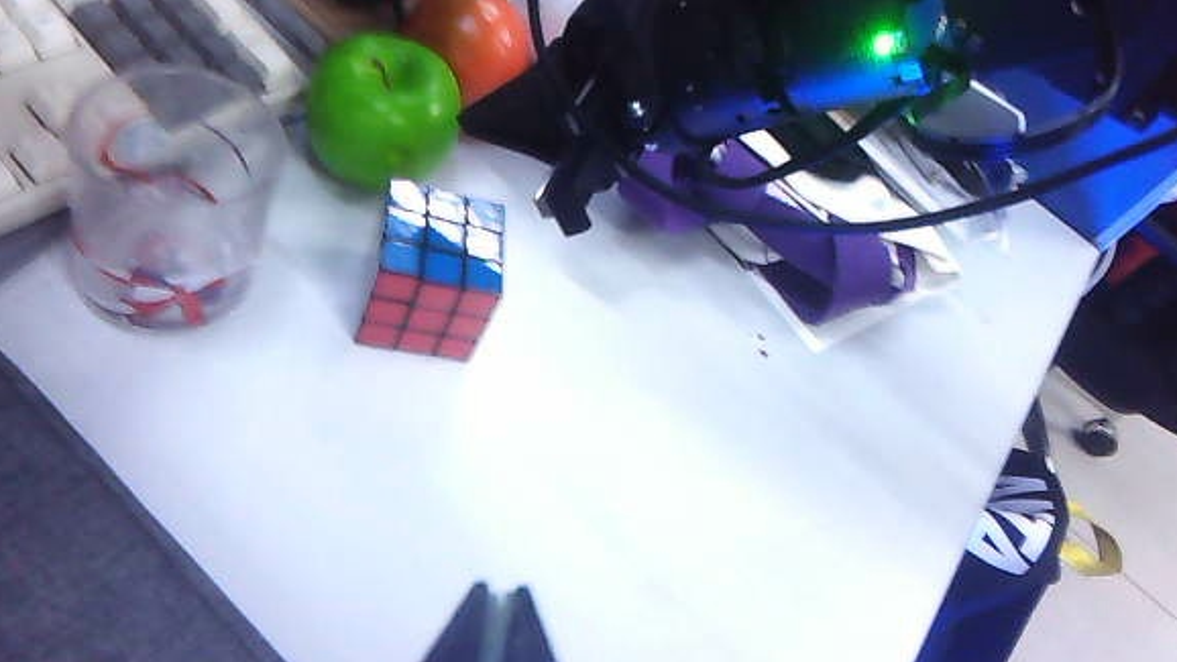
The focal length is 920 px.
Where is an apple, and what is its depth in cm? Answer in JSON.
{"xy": [383, 94], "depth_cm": 45.9}
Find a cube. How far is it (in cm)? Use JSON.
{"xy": [438, 286], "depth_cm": 40.5}
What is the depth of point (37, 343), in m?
0.38
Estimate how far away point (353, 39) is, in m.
0.47
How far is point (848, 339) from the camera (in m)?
0.57
